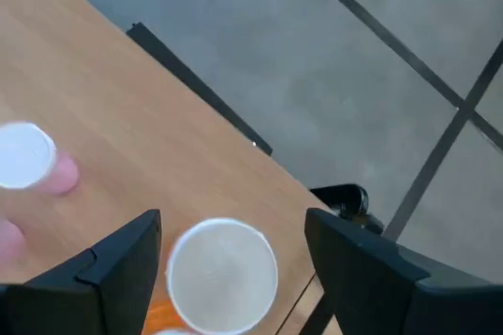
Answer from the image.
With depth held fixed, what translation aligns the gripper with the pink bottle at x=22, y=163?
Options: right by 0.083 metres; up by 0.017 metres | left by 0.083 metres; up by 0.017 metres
left by 0.083 metres; up by 0.017 metres

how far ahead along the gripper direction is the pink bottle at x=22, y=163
0.013 metres

